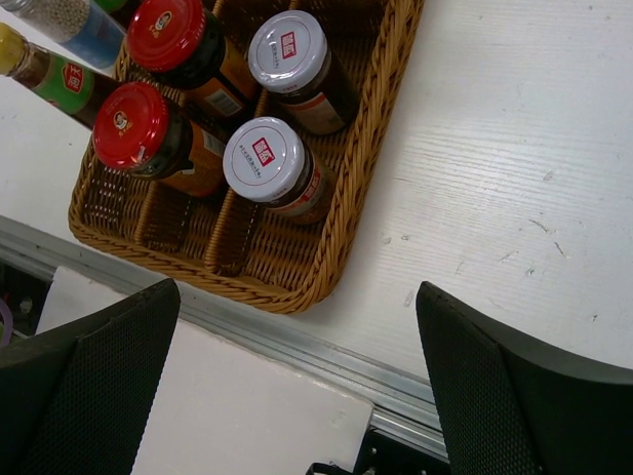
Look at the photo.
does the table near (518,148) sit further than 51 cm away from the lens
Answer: no
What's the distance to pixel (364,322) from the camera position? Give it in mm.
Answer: 344 mm
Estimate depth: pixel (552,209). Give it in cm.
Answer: 30.7 cm
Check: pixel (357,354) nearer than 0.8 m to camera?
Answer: yes
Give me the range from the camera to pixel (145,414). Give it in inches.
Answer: 4.8 in
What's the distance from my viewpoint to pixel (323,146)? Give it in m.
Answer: 0.381 m
